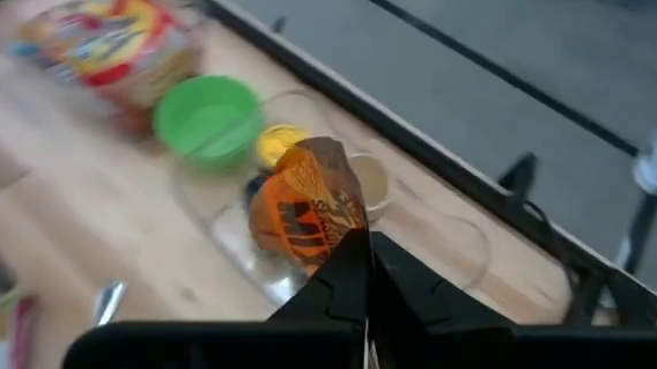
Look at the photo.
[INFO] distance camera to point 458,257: 17 inches
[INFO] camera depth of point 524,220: 18 inches
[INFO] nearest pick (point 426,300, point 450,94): point 426,300
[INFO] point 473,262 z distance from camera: 17 inches
